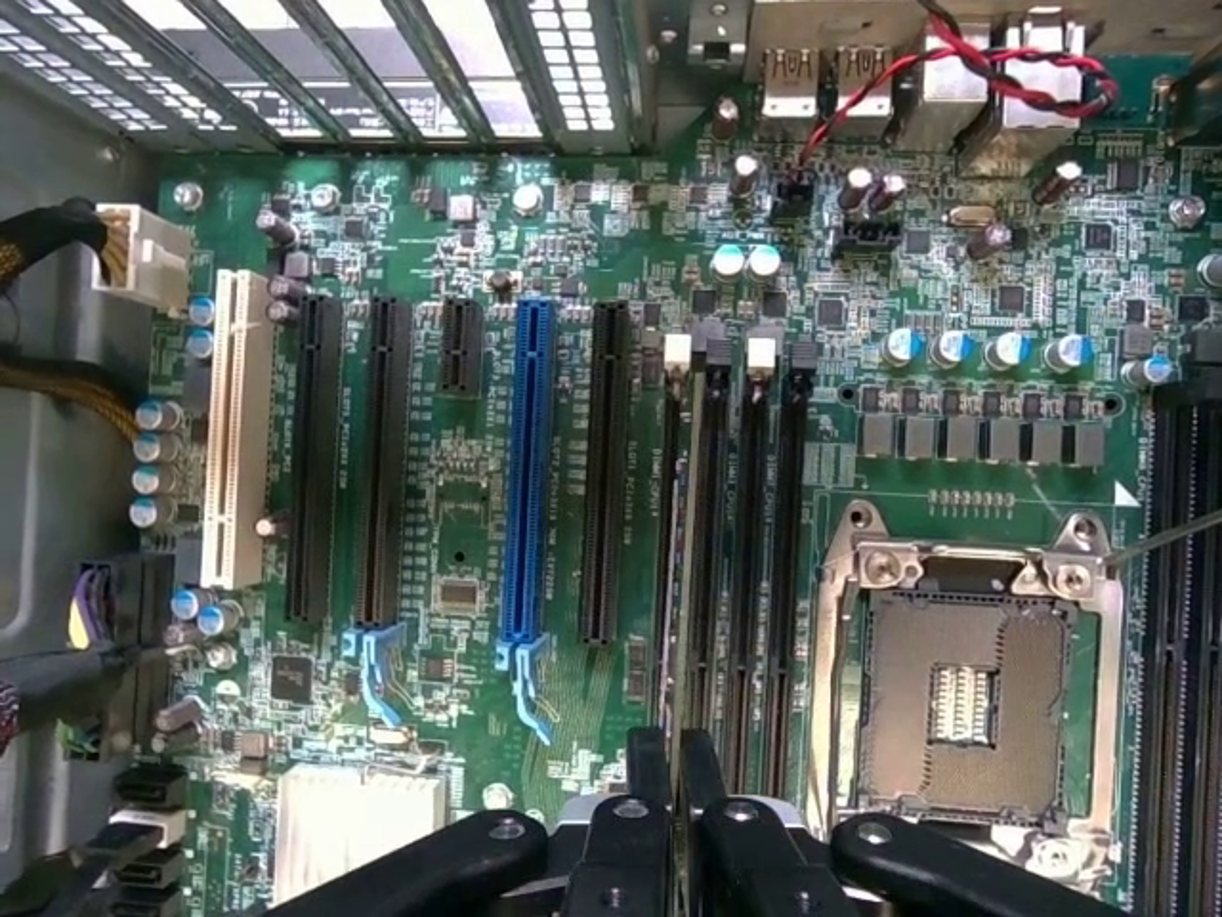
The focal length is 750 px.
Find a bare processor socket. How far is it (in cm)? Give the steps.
Pixel: (965, 696)
Edges: (814, 688), (1118, 701)
Size in pixels = √((1118 - 814)² + (701 - 688)²) = 304 px
Physical size ≈ 7.7 cm
Depth = focal length · physical size / size in pixels = 750 · 7.7 / 304 = 19.0 cm
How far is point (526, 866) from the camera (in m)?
0.089
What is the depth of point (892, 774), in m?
0.195
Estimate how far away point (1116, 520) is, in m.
0.192
